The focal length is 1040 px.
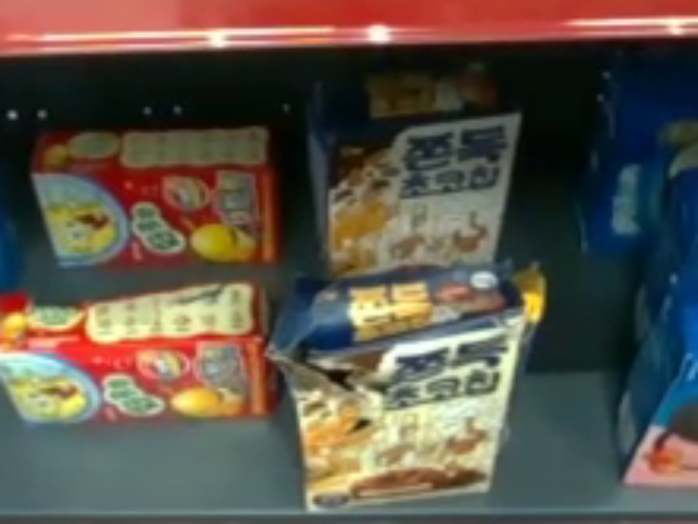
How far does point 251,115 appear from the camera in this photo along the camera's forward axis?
715 millimetres

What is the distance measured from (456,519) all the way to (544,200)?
0.247 m

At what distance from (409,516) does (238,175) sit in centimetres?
23.8

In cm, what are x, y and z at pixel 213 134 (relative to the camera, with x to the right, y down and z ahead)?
(-8.9, -8.2, 65.9)

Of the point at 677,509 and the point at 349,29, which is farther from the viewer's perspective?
the point at 677,509

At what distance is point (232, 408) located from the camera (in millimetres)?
674

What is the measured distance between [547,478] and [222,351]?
8.41 inches

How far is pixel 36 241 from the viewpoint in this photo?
2.366 feet

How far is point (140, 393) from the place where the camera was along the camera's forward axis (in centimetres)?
65.7

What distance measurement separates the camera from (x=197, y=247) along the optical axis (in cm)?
70.6

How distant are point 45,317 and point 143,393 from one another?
0.086 metres

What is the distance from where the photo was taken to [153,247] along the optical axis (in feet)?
2.315

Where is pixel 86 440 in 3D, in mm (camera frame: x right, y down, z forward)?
(-173, 118, 663)

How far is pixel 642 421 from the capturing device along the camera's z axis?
59.7cm

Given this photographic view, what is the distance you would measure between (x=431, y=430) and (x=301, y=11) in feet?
1.247

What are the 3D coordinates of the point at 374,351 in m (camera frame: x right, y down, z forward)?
(0.012, 0.049, 0.565)

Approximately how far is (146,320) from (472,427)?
0.670 feet

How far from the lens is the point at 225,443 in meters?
0.666

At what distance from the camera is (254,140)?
65.5cm
